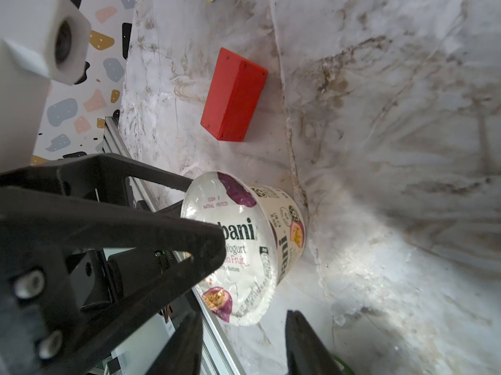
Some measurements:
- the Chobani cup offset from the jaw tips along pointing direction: 2 in
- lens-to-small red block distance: 6 in
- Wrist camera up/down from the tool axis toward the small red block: up
